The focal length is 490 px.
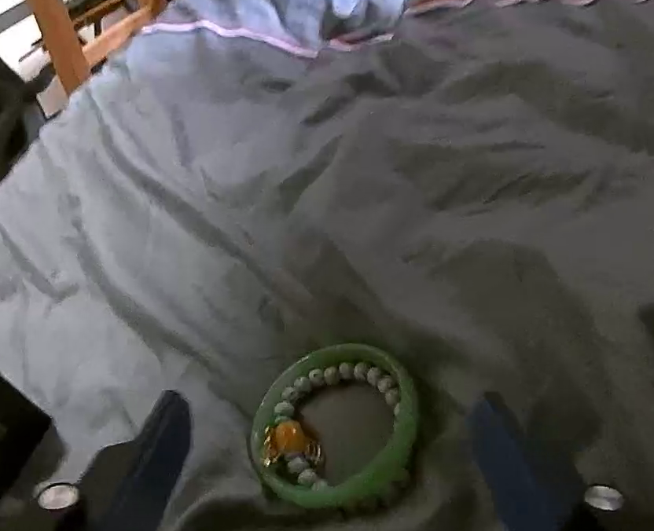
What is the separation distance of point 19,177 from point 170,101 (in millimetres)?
175

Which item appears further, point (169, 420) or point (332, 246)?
point (332, 246)

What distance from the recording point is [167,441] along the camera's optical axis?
9.9cm

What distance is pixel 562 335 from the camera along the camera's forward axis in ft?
0.51

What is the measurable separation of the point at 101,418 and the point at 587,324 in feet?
0.79

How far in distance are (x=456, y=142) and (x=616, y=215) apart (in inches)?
4.17

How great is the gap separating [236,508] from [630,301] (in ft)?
0.54

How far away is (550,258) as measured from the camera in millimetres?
165

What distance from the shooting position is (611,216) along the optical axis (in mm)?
198

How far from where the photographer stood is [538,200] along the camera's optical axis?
0.23 m

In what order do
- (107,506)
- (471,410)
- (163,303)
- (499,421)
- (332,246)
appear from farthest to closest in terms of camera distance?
(163,303), (332,246), (471,410), (499,421), (107,506)

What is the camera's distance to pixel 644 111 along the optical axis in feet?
0.80

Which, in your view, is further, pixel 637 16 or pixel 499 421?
pixel 637 16

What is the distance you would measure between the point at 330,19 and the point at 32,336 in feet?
1.48

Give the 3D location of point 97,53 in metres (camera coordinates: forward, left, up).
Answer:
(0.695, 0.383, 0.358)

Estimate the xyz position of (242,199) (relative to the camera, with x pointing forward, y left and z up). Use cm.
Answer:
(30.4, 5.3, 4.2)

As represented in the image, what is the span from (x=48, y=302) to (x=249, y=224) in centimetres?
18.1

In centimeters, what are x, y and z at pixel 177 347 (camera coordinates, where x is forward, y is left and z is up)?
(25.2, 8.1, -4.4)

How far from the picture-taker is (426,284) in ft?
0.67

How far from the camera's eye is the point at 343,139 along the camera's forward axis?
0.29 metres

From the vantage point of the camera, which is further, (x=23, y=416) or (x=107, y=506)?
(x=23, y=416)

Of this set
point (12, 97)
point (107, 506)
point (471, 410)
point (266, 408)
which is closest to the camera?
point (107, 506)

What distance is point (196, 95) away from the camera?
43.8 centimetres
